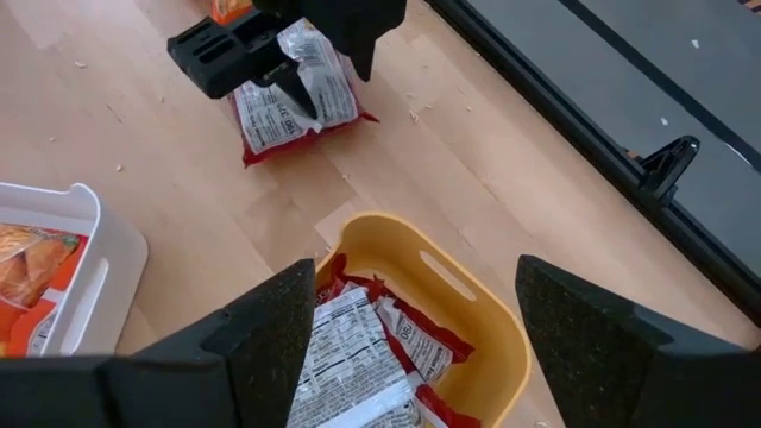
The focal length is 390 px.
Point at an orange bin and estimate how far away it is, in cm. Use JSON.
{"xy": [389, 251], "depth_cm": 28.4}
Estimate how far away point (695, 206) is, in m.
1.343
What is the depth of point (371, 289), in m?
0.263
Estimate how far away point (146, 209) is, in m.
0.312
